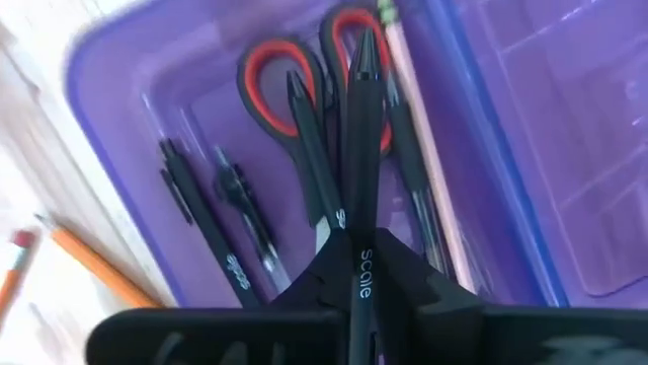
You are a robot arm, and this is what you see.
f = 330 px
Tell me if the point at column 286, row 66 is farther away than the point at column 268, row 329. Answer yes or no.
Yes
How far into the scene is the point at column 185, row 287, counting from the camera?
Around 175 mm
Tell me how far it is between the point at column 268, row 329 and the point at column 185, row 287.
Around 161 mm
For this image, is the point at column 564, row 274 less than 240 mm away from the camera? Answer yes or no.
Yes
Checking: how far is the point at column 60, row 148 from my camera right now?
Around 167 mm
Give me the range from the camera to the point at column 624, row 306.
Around 157 mm
